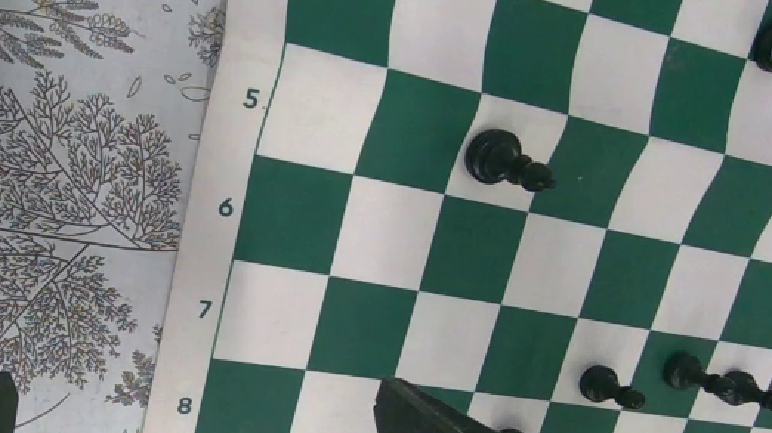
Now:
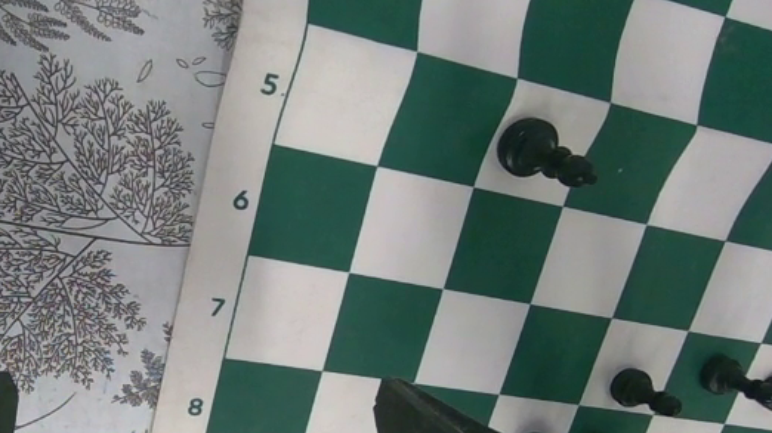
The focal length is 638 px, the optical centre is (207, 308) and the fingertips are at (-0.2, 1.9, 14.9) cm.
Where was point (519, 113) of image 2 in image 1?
[484, 124]
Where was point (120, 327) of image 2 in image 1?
[112, 329]
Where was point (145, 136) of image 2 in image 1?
[135, 147]
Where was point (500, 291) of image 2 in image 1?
[472, 293]
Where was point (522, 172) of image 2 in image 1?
[489, 179]
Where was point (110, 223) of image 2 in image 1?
[102, 230]
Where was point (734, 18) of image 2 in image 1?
[678, 38]
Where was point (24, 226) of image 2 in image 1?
[20, 233]
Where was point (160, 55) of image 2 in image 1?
[148, 72]
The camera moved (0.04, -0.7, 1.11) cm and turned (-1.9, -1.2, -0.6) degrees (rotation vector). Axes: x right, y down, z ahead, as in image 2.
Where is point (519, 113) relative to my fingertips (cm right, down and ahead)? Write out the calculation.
Match in image 1: (484, 124)
Lens distortion: small
Corrected for the turn = (484, 124) rotated by (1.9, 1.2, 0.6) degrees = (505, 102)
Shift in x = 505 − 519 = -14 px
Pixels from centre = 505 − 207 = 298 px
Depth = (focal length × move right − pixels from centre × move ahead) ÷ shift = (638 × 0.04 − 298 × 1.11) ÷ (-14) = (25.52 − 330.78) ÷ (-14) = -305.26 ÷ (-14) = 21.8 cm
Right of the camera = (x − centre x) × depth ÷ focal length = (519 − 207) × 21.8 ÷ 638 = 10.7 cm
Down from the camera = (y − centre y) × depth ÷ focal length = (113 − 308) × 21.8 ÷ 638 = -6.7 cm
From the fingertips = (right, down, depth) − fingertips = (10.7, -6.7, 21.8) − (-0.2, 1.9, 14.9) = (10.9, -8.6, 6.9) cm
Between the fingers? no
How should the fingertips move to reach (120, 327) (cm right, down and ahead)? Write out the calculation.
Match in image 1: (112, 329)
Lens distortion: small
Corrected for the turn = (112, 329) rotated by (1.9, 1.2, 0.6) degrees = (126, 307)
Shift in y = 307 − 327 = -20 px
Pixels from centre = 307 − 308 = -1 px
Depth = (focal length × move down − pixels from centre × move ahead) ÷ shift = (638 × (-0.7) − (-1) × 1.11) ÷ (-20) = (-446.6 − (-1.11)) ÷ (-20) = -445.49 ÷ (-20) = 22.3 cm
Right of the camera = (x − centre x) × depth ÷ focal length = (120 − 207) × 22.3 ÷ 638 = -3.0 cm
Down from the camera = (y − centre y) × depth ÷ focal length = (327 − 308) × 22.3 ÷ 638 = 0.7 cm
From the fingertips = (right, down, depth) − fingertips = (-3.0, 0.7, 22.3) − (-0.2, 1.9, 14.9) = (-2.8, -1.2, 7.4) cm
Between the fingers? no
